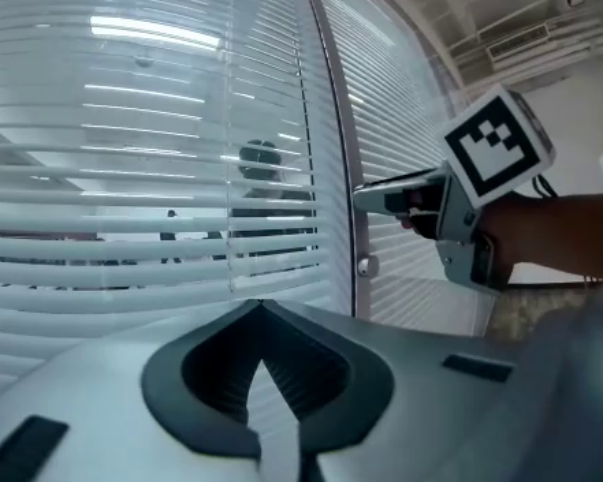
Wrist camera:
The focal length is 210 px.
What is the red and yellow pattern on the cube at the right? The pattern is black and white.
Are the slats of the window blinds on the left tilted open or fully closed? Tilted open.
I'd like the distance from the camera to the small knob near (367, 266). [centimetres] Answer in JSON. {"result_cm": 27.8}
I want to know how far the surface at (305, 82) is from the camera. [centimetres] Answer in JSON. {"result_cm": 23.4}
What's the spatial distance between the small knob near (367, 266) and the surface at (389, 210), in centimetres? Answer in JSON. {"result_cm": 10.0}
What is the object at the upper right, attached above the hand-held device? It is a cube bearing a black and white square fiducial marker.
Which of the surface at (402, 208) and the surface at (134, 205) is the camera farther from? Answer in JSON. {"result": "surface at (402, 208)"}
